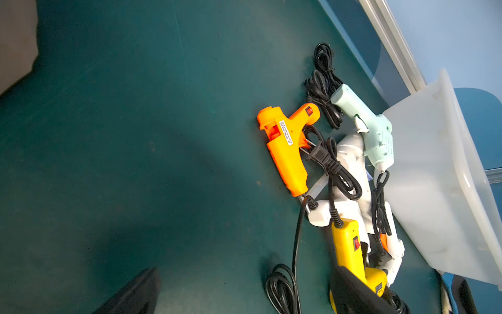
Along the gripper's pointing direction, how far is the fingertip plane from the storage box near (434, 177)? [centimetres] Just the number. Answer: 16.6
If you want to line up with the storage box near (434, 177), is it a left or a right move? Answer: right
